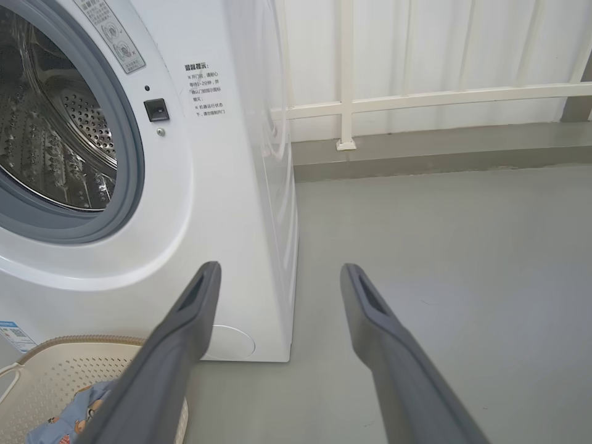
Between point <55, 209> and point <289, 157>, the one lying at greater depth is point <289, 157>.
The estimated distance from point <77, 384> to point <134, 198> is 38.8 cm.
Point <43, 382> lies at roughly 45.2 cm from the camera.
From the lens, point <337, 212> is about 92.8 cm away.
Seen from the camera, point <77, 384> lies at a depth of 49.6 cm.
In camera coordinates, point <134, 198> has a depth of 36.0 cm.
